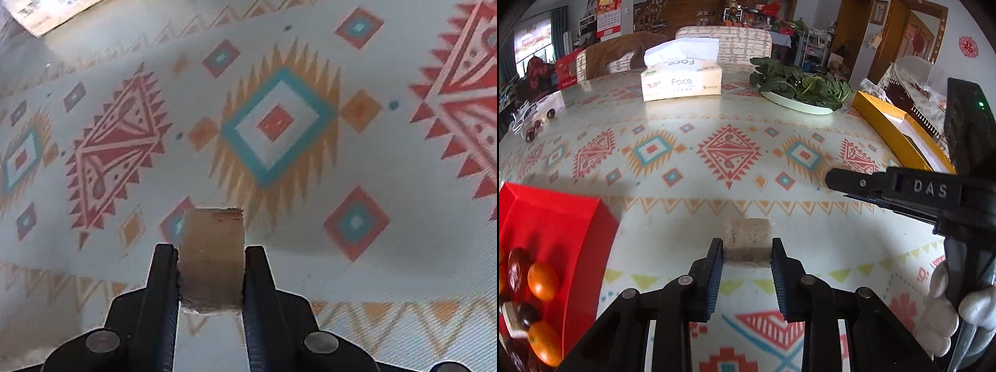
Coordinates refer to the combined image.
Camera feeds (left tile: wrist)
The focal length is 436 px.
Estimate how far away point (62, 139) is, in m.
0.260
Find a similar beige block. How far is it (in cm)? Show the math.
Location: (211, 240)
Opposite edges: (210, 208), (210, 313)
Size in pixels = 313 - 208 = 105 px
True size ≈ 2.9 cm
Distance from the camera = focal length * true size / size in pixels = 436 * 2.9 / 105 = 12.0 cm
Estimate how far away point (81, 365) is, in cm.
7.0
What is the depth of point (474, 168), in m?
0.119
